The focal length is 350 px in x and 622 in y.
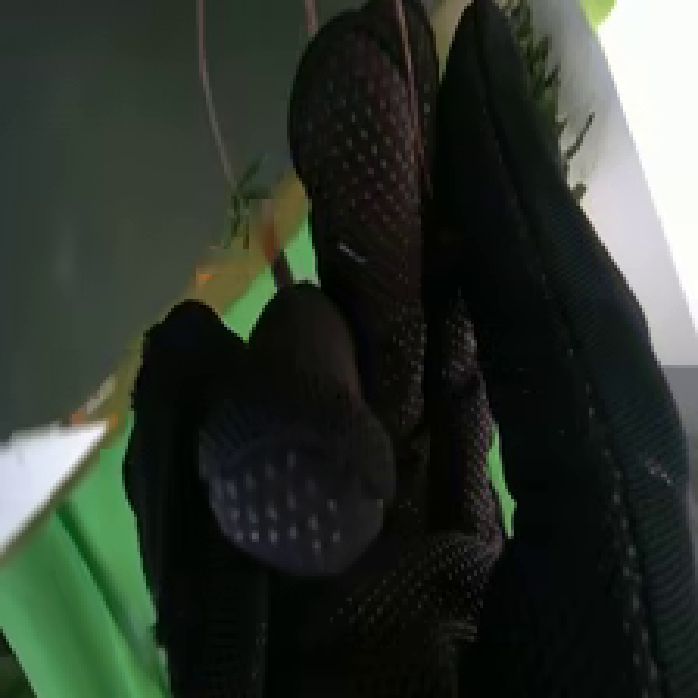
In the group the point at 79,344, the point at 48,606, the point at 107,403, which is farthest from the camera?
the point at 48,606

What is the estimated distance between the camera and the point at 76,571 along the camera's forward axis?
1.169 metres

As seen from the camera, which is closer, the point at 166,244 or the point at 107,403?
the point at 166,244

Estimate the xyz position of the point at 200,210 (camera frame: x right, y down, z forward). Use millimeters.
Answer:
(-92, -46, 213)

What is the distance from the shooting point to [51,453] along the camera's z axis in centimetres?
27.3

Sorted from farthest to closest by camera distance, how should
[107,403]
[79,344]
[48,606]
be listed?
[48,606] → [107,403] → [79,344]

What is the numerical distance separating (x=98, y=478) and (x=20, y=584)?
277 millimetres

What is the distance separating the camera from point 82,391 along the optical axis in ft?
0.807

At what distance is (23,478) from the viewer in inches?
10.43

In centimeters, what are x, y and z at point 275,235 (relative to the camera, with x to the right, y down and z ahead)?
(-7.4, -6.0, 34.0)

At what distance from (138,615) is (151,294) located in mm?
1261

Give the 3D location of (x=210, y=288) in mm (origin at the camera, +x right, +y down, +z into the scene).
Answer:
(-123, -28, 303)

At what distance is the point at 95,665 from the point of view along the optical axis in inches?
45.79

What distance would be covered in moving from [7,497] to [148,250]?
0.185m

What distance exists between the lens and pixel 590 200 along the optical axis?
250.8 centimetres

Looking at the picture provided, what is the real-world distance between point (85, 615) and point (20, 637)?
0.170 meters

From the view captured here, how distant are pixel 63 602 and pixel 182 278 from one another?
52.26 inches

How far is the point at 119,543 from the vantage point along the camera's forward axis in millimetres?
1194

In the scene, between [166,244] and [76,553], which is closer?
[166,244]

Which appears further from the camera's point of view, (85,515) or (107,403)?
(85,515)

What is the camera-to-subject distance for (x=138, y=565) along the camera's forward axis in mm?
1201

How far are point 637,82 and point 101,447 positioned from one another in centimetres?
276.7

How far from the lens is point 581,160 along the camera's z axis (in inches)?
97.42
